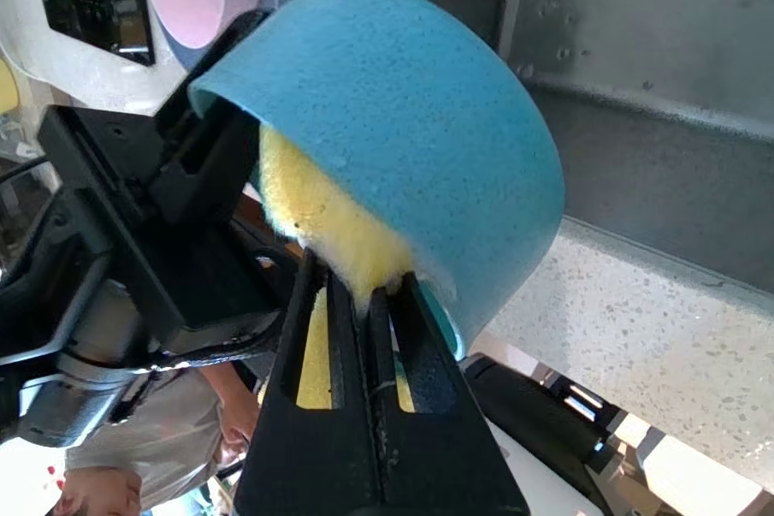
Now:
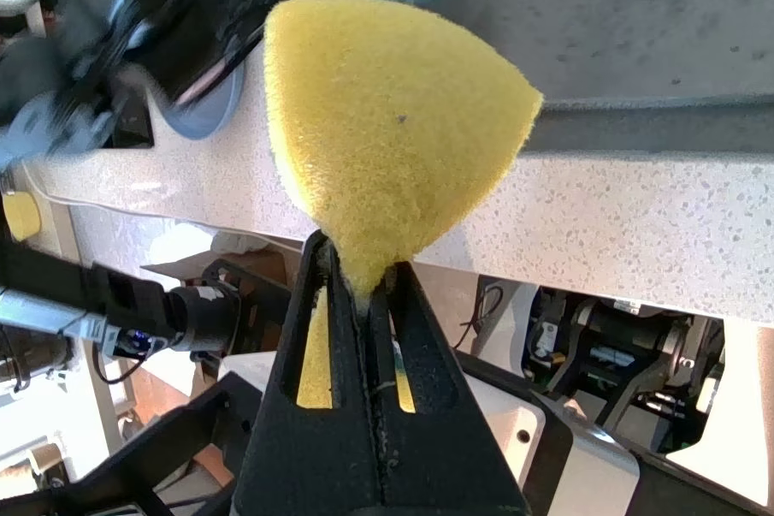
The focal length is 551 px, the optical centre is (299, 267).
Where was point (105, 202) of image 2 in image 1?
[94, 104]
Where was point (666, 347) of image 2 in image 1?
hidden
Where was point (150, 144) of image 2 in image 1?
[150, 60]
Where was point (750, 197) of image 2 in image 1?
out of view
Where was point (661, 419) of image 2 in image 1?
hidden
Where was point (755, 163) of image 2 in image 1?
out of view
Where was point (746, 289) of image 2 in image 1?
out of view
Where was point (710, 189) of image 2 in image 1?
out of view
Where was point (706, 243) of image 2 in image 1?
out of view
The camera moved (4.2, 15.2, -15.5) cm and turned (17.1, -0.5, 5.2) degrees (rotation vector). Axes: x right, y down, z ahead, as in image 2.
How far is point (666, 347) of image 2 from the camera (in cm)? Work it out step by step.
Match in image 1: hidden, so can't triangulate
Estimated depth ≈ 106.1 cm
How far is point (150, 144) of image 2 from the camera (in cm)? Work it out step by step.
Match in image 1: (150, 60)
Lens distortion: small
With the camera's turn undone = (150, 60) rotated by (-17.1, 0.5, -5.2) degrees = (154, 246)
Parallax in y = 246 - 144 = 102 px
Pixels from centre = 246 - 267 = -21 px
Depth = (focal length × move down - pixels from centre × move ahead) / parallax = (551 × 15.2 - (-21) × (-15.5)) / 102 = (8375.2 - 325.5) / 102 = 8049.7 / 102 = 78.9 cm
